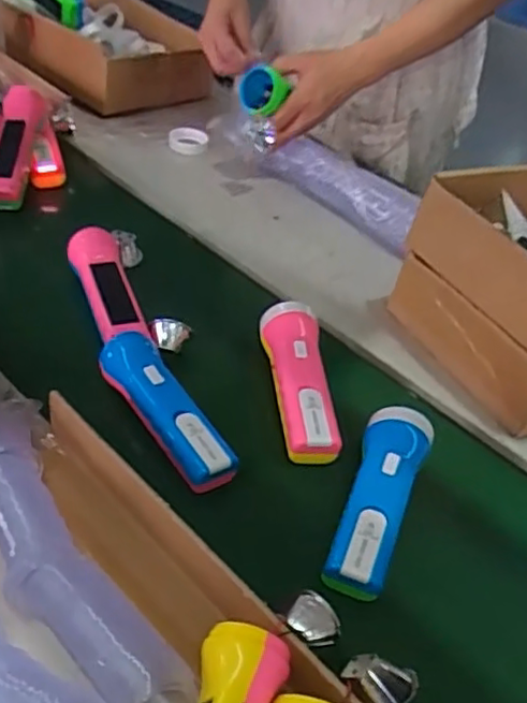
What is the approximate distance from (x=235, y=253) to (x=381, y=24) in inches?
16.30

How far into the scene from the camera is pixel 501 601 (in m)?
0.523

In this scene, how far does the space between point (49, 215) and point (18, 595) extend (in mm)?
590

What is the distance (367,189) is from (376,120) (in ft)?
0.630

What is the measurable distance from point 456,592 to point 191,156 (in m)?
0.710

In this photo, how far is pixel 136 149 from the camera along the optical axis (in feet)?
3.327

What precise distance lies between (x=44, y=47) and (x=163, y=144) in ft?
0.905

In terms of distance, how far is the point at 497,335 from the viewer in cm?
65.9

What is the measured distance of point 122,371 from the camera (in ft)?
1.909

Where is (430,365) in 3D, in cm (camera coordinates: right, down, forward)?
(16.3, 2.2, 72.5)

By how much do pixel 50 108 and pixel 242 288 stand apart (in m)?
0.384

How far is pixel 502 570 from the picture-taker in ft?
1.799

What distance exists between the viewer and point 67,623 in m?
0.406

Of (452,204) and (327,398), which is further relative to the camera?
(452,204)

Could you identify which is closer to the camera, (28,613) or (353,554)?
(28,613)

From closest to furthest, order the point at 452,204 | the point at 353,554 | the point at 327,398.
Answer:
the point at 353,554
the point at 327,398
the point at 452,204

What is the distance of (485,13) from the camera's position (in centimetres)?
97.9

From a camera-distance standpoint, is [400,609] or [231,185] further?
[231,185]

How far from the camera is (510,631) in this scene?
50.2cm

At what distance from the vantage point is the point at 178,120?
1050 mm

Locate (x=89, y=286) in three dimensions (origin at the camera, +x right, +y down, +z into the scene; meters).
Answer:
(-0.176, -0.060, 0.686)

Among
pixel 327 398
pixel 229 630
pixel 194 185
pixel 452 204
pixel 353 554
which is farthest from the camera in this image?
pixel 194 185

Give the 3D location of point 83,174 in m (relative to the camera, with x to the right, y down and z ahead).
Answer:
(-0.254, -0.234, 0.976)
